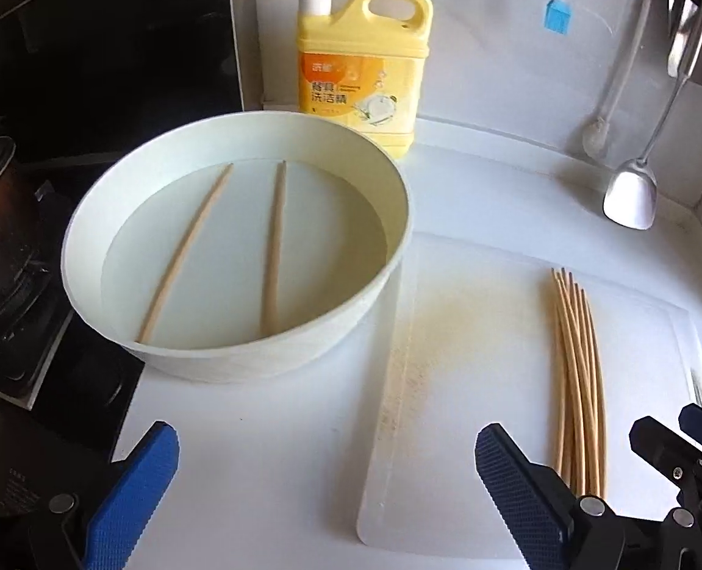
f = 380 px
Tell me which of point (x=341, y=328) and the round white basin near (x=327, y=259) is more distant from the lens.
round white basin near (x=327, y=259)
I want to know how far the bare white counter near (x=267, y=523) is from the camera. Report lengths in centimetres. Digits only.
19.9
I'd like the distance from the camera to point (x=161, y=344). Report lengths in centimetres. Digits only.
24.7
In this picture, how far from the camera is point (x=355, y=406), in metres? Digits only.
0.254
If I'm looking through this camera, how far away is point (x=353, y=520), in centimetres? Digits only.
20.4
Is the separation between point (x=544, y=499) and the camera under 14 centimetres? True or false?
true
